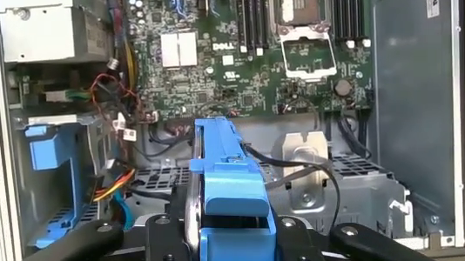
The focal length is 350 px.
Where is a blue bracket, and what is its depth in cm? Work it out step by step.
Location: (238, 256)
Endpoints: (203, 206), (268, 200)
Size in the image = sqrt((268 - 203)**2 + (206 - 200)**2) = 65 px
Physical size ~ 1.9 cm
Depth = focal length * physical size / size in the image = 350 * 1.9 / 65 = 10.2 cm
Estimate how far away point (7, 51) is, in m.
0.31
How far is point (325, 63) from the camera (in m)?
0.45
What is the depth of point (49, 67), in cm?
37.0
